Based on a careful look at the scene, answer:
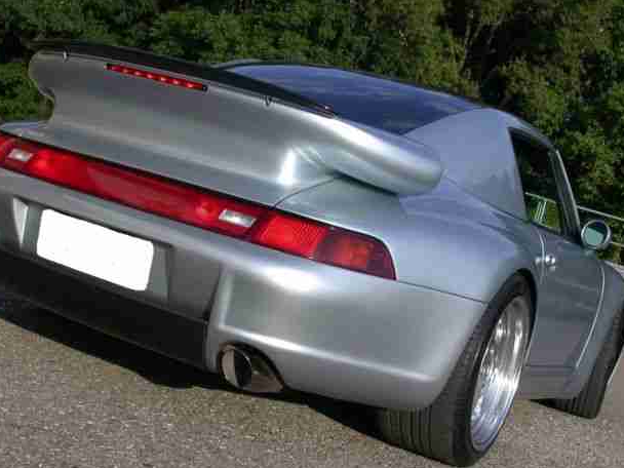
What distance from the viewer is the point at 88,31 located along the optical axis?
28.1 metres

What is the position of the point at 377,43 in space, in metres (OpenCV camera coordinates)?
(1.60, -4.68, 29.73)

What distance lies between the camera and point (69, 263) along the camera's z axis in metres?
4.04

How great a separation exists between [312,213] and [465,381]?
2.75 ft

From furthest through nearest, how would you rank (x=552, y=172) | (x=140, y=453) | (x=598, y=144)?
(x=598, y=144) > (x=552, y=172) > (x=140, y=453)

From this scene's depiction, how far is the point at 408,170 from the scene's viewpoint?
386 cm

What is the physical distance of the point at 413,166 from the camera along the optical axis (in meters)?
3.88

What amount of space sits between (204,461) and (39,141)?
1.30 m

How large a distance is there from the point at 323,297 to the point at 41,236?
3.49ft

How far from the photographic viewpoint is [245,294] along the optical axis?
12.2ft

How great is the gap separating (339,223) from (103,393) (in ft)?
3.74

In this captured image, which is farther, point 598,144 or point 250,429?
point 598,144

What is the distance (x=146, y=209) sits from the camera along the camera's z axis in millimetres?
3899

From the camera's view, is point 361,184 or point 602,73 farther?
point 602,73

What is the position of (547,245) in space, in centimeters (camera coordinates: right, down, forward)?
(95, 5, 487)

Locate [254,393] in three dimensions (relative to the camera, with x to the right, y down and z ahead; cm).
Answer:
(-23, 62, 471)

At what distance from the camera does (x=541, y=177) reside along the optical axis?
5.35 metres

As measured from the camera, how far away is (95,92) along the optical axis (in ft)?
13.8

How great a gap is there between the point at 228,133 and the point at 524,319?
147 centimetres

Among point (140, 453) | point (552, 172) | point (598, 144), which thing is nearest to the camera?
point (140, 453)

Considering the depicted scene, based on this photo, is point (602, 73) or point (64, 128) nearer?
point (64, 128)

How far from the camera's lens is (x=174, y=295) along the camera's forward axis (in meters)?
3.84

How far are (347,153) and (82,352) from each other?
5.26 ft
